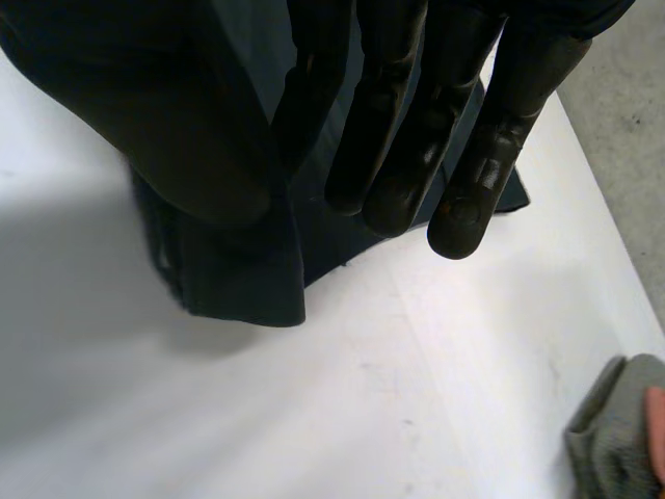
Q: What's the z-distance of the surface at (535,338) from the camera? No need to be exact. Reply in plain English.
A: Depth: 0.36 m.
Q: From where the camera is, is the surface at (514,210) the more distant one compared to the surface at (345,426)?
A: Yep
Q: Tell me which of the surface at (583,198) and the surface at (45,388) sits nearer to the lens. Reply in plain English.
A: The surface at (45,388).
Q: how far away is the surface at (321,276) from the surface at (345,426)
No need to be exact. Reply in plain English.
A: ~0.08 m
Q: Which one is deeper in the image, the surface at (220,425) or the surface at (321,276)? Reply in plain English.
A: The surface at (321,276) is further.
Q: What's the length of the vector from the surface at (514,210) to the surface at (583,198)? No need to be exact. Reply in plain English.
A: 0.23 m or so.
